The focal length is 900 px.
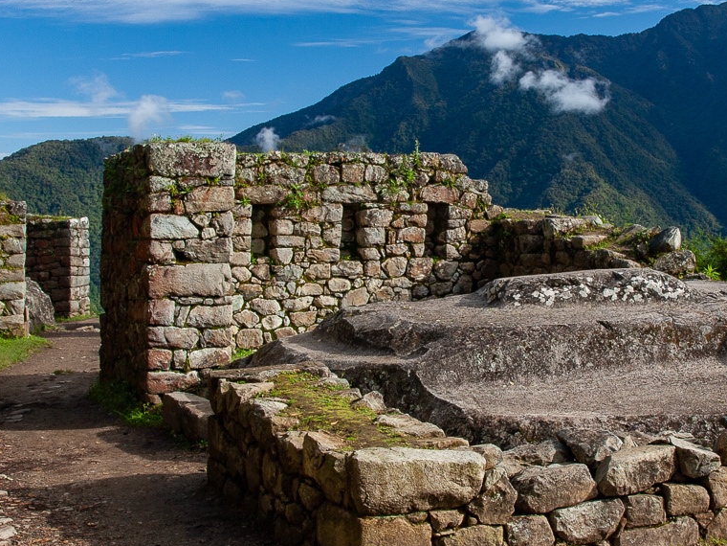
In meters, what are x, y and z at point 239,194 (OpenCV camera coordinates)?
(-1.41, -0.91, 10.66)

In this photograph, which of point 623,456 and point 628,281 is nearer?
point 623,456

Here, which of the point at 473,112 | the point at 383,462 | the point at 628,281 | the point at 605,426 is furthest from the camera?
the point at 473,112

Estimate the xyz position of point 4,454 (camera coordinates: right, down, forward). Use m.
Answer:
(-3.12, 1.58, 8.40)

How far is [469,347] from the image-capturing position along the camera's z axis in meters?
6.96

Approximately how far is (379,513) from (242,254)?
6616mm

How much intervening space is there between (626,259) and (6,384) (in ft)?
26.4

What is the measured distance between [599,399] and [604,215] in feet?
23.4

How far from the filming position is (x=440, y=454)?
472 centimetres

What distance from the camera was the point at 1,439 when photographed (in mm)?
9036

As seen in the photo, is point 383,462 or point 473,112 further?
point 473,112

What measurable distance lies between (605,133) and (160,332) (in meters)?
48.9

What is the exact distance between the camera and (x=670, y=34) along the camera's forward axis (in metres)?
74.4

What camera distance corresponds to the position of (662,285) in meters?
8.11

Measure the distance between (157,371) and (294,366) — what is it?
2679 millimetres

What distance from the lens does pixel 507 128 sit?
5336 cm

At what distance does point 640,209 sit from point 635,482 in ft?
138

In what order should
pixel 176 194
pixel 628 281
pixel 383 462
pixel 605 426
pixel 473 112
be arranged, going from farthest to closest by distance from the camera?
pixel 473 112 > pixel 176 194 > pixel 628 281 > pixel 605 426 > pixel 383 462

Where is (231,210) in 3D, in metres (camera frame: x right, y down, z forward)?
(-1.42, -0.69, 10.10)

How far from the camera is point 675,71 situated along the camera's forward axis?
229ft

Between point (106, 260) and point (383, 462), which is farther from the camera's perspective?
point (106, 260)

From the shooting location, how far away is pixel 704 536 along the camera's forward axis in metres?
5.19

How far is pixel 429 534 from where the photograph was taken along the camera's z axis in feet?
15.2
